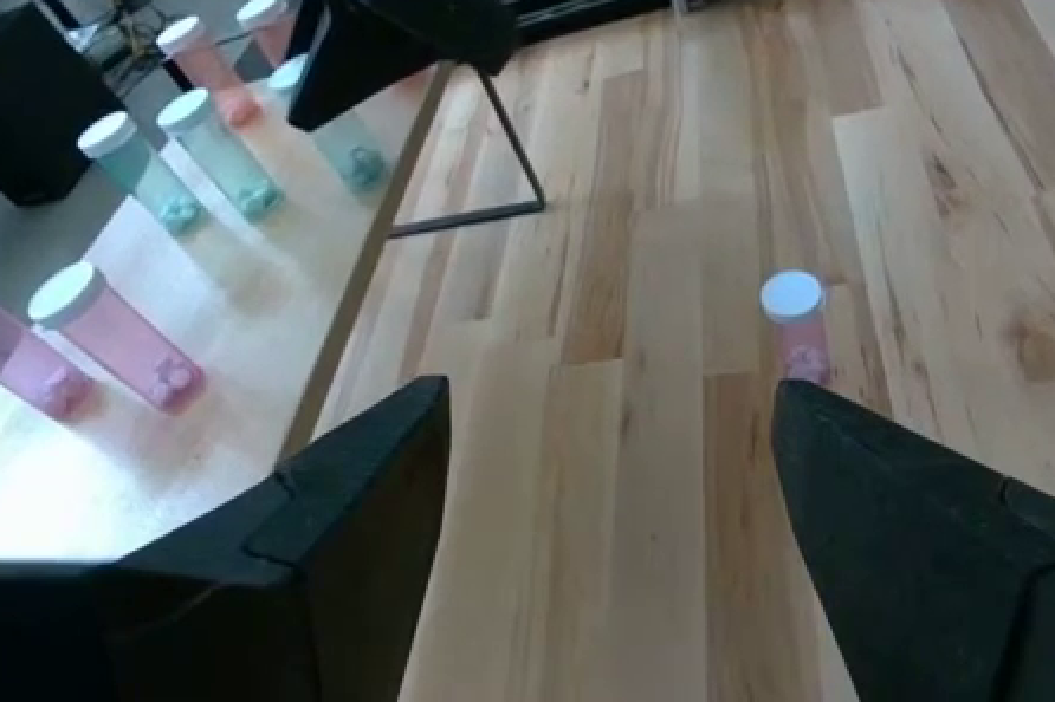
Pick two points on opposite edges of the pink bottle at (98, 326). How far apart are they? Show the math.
True size: about 6.8 cm
Endpoints: (49, 278), (181, 407)
Apparent size = sqrt((181 - 49)^2 + (407 - 278)^2) = 185 px
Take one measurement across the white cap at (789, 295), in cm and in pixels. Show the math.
True size: about 2.8 cm
Endpoints: (761, 305), (822, 285)
Apparent size = sqrt((822 - 761)^2 + (305 - 285)^2) = 64 px
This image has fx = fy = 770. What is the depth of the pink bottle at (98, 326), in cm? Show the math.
Depth = focal length * true size / apparent size = 770 * 6.8 / 185 = 28.3 cm
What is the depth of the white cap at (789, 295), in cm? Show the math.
Depth = focal length * true size / apparent size = 770 * 2.8 / 64 = 33.7 cm
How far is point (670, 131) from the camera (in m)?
0.559
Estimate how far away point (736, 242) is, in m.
0.462
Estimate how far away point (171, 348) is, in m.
0.304
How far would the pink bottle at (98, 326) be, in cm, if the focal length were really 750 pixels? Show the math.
Depth = focal length * true size / apparent size = 750 * 6.8 / 185 = 27.6 cm
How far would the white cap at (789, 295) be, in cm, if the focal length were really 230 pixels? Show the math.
Depth = focal length * true size / apparent size = 230 * 2.8 / 64 = 10.1 cm
